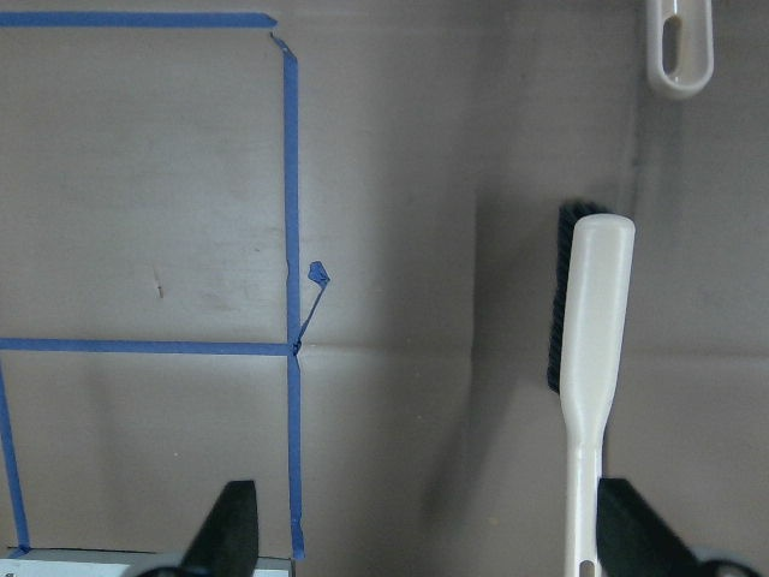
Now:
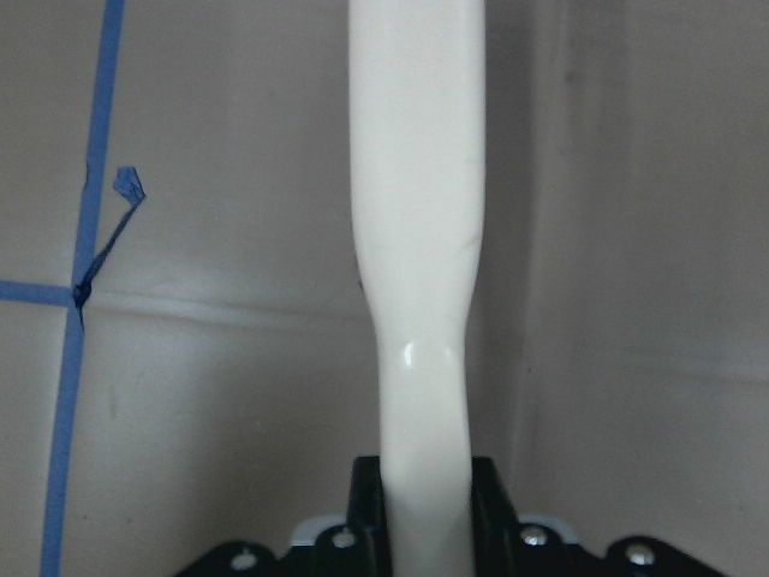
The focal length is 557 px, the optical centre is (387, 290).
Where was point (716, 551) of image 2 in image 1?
[729, 474]
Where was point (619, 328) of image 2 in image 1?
[667, 340]
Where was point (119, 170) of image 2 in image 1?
[310, 264]
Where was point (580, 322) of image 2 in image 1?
[639, 338]
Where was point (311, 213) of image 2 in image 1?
[445, 280]
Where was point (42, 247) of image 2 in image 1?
[266, 319]
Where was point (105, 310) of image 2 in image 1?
[312, 354]
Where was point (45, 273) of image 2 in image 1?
[270, 336]
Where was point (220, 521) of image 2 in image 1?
[402, 475]
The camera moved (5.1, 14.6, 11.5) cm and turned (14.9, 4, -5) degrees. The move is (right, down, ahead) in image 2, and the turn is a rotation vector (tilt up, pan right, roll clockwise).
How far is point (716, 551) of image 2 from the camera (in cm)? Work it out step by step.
Match in image 1: (729, 474)
Lens distortion: small
With the camera's turn undone = (729, 474) rotated by (-14.9, -4, 5) degrees = (695, 674)
Parallax in y = 674 − 551 = 123 px
Pixels from centre = 674 − 290 = 384 px
Depth = (focal length × move down − pixels from centre × move ahead) ÷ parallax = (557 × 14.6 − 384 × 11.5) ÷ 123 = (8132.2 − 4416) ÷ 123 = 3716.2 ÷ 123 = 30.2 cm
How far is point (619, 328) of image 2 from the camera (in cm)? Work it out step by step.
Match in image 1: (667, 340)
Lens distortion: small
With the camera's turn undone = (667, 340) rotated by (-14.9, -4, 5) degrees = (624, 513)
Parallax in y = 513 − 328 = 185 px
Pixels from centre = 513 − 290 = 223 px
Depth = (focal length × move down − pixels from centre × move ahead) ÷ parallax = (557 × 14.6 − 223 × 11.5) ÷ 185 = (8132.2 − 2564.5) ÷ 185 = 5567.7 ÷ 185 = 30.1 cm
